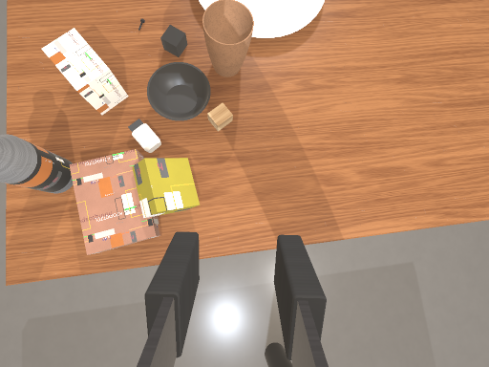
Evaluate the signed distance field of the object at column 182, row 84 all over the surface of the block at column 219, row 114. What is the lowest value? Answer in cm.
0.8

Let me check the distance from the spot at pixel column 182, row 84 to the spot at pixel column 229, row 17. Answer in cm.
12.7

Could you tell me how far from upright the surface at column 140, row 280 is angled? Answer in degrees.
90

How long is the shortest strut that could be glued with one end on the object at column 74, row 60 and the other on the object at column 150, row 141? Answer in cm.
4.9

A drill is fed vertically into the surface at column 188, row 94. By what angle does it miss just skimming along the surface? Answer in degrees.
89

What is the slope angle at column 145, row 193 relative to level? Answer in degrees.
47

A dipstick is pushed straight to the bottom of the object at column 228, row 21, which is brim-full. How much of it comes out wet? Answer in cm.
9.6

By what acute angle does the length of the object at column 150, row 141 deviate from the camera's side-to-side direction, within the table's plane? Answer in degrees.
49

